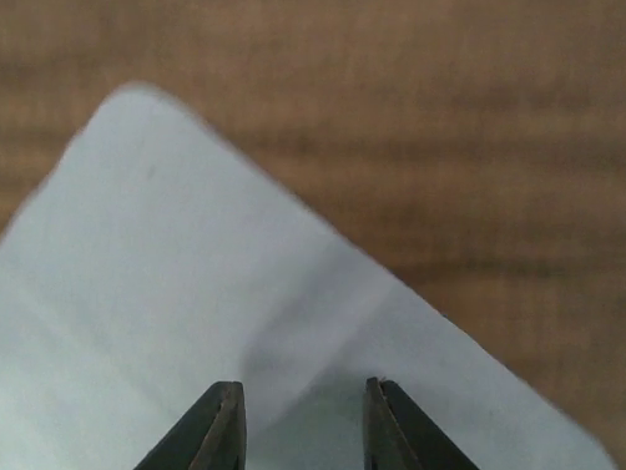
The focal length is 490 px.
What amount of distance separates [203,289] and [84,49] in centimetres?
6.2

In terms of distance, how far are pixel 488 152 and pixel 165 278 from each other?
72mm

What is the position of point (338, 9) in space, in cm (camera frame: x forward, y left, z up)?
(10.2, -0.5, 4.7)

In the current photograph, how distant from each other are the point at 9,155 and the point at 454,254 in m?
0.102

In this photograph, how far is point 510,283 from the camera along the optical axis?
0.096 metres

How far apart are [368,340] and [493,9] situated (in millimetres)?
71

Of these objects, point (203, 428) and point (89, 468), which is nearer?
point (203, 428)

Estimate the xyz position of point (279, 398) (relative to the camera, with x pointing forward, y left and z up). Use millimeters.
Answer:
(100, 7, -34)

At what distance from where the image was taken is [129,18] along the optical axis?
107 mm

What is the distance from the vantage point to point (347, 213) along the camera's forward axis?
0.329 feet

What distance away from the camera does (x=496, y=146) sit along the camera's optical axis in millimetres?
97

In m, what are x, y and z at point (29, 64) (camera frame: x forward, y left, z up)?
(0.110, 0.066, 0.040)

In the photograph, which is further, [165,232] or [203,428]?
[165,232]

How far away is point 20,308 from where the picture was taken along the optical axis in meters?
0.108

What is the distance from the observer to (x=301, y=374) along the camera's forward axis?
3.92 inches

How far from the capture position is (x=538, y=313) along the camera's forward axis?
3.76 inches

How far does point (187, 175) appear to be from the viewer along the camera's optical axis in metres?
0.104

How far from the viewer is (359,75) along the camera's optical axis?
101 millimetres

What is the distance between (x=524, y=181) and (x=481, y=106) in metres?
0.017

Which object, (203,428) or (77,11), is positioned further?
(77,11)

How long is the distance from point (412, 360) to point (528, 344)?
0.022m
